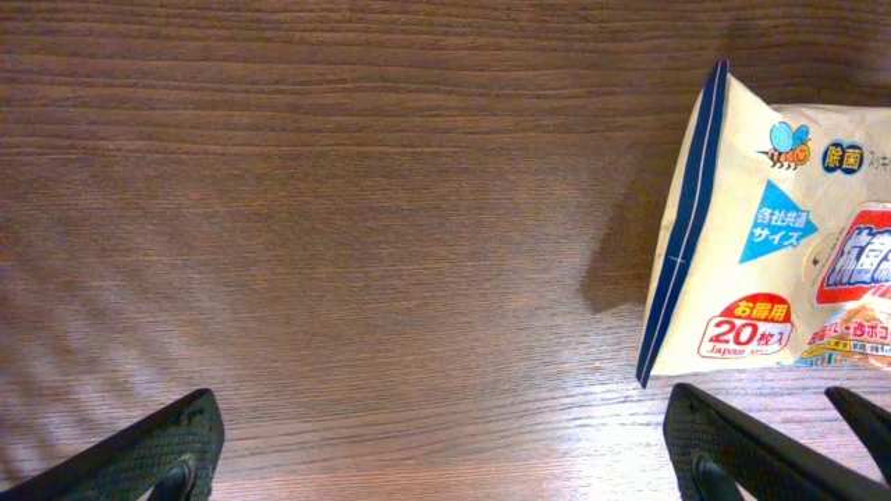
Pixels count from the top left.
(1) fingers to the snack bag at <769, 297> how far
1) 8 cm
2) 16 cm
Solution: 2)
